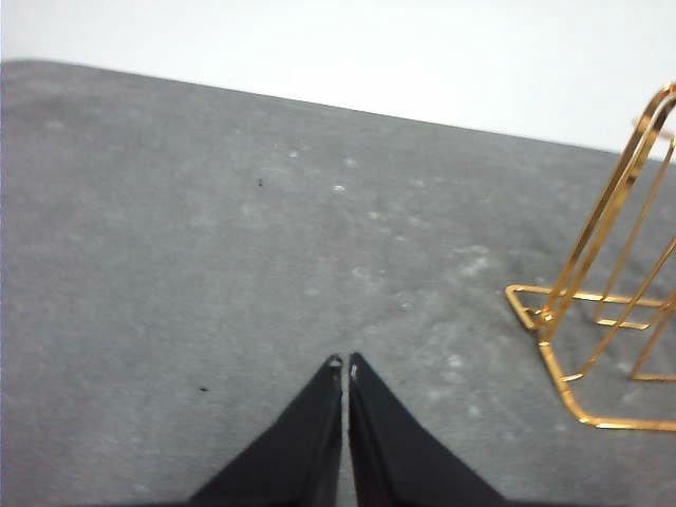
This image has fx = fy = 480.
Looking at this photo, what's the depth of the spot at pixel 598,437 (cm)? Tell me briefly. I'd estimate 28 cm.
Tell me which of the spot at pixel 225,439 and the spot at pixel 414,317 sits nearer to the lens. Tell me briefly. The spot at pixel 225,439 is in front.
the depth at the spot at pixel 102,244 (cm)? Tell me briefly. It's 34 cm away.
